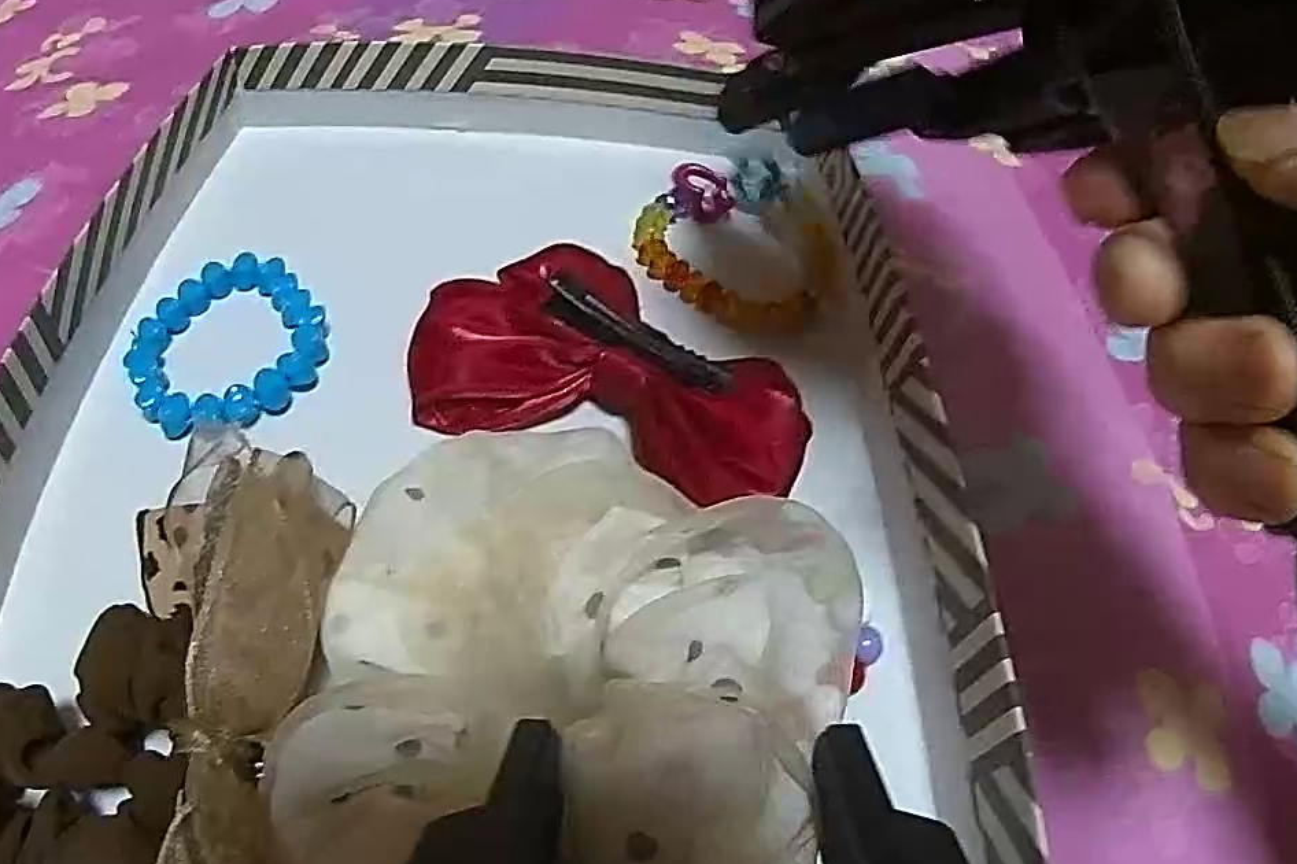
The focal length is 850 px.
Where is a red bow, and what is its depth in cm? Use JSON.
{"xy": [610, 375], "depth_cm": 20.9}
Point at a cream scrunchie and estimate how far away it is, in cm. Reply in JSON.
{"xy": [599, 613], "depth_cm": 13.9}
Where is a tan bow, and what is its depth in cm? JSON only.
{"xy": [240, 597], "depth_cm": 13.6}
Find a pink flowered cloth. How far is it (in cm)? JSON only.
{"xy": [1172, 643], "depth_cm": 21.8}
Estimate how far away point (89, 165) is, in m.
0.255
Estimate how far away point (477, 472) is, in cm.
15.8
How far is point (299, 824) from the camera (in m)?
0.116
